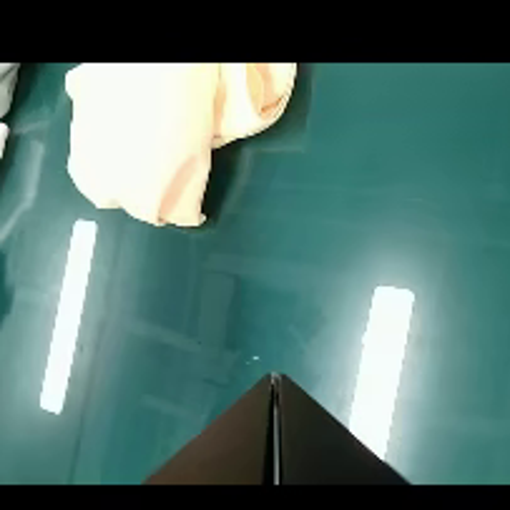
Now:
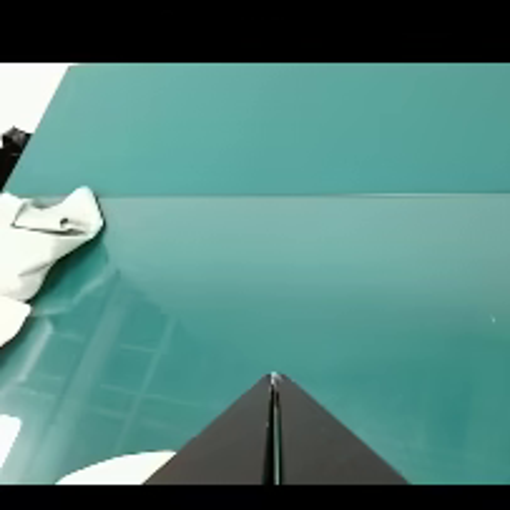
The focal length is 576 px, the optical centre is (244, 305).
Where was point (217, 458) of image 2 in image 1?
on the gripper
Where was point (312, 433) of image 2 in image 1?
on the gripper
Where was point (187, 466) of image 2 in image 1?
on the gripper
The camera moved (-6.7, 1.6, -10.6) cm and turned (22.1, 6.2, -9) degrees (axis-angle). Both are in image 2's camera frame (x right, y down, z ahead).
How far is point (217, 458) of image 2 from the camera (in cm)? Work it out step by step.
Same point in image 1: it moves with the camera, so can't triangulate
Depth by eye: about 11.3 cm
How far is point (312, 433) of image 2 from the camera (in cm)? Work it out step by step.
Same point in image 1: it moves with the camera, so can't triangulate
Depth by eye: about 12.8 cm
